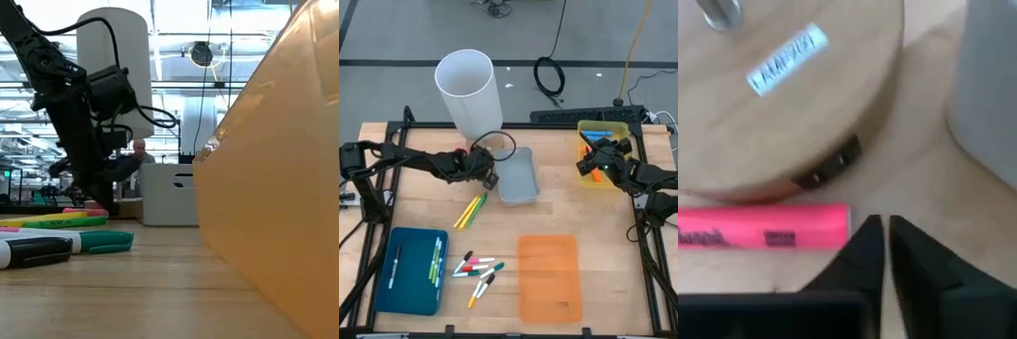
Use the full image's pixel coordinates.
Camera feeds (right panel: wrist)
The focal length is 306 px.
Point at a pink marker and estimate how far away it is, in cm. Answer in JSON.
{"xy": [705, 231], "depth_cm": 11.9}
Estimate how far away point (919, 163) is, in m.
0.130
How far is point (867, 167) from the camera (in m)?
0.132
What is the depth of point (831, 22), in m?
0.112
